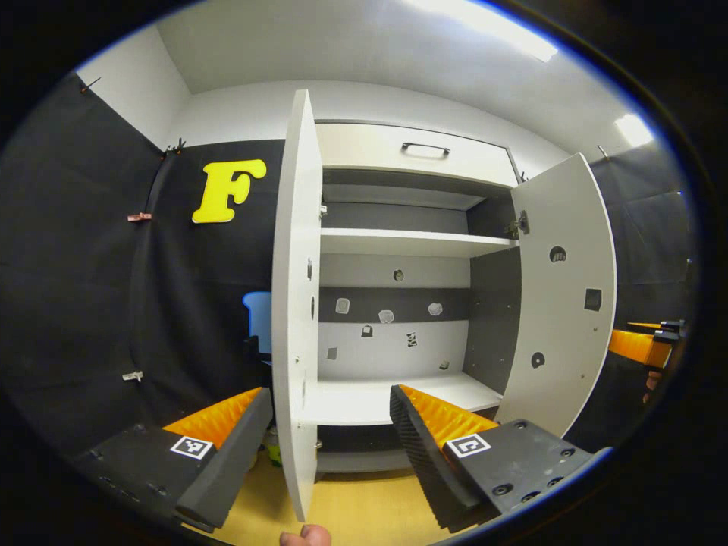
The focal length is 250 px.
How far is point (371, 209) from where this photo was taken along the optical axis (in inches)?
9.21

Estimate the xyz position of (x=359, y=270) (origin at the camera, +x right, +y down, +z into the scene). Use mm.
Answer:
(-5, -3, 230)

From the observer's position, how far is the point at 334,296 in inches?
8.87

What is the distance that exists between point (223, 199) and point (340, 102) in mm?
206

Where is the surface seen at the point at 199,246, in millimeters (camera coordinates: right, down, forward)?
(-164, -32, 206)

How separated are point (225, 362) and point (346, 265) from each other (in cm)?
16.7

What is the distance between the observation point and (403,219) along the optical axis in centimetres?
23.7

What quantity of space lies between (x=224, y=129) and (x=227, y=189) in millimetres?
115

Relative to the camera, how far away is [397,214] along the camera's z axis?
23.7cm

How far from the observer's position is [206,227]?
0.208 m

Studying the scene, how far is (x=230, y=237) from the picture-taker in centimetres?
21.1

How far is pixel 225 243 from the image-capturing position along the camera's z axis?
21.0 centimetres

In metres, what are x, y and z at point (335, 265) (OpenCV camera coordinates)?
(-0.026, -0.008, 0.227)

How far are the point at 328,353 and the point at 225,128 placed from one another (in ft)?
1.075

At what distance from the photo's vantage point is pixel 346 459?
0.707 feet

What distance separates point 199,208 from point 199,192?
0.023 metres

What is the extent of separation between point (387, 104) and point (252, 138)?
0.599 feet

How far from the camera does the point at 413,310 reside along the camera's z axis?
23.7 centimetres
